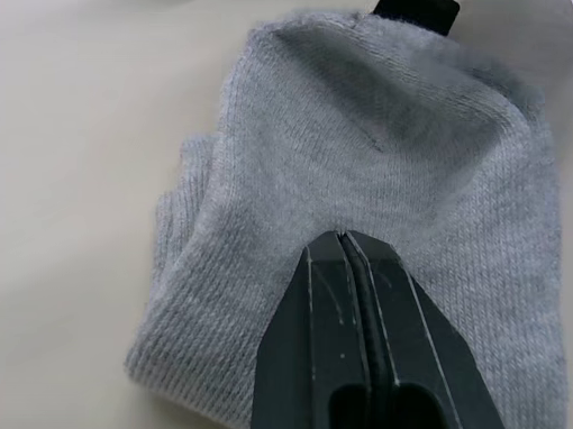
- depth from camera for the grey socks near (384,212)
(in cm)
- Depth: 10.9 centimetres.
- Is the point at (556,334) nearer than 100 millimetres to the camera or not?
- yes
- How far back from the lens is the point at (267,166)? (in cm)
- I'd say 10.9 centimetres.
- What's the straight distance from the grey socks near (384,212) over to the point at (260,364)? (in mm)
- I'd say 59 millimetres.
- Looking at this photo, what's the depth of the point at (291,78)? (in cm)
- The point at (291,78) sits about 12.4 centimetres away.
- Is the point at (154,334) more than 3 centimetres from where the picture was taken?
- yes
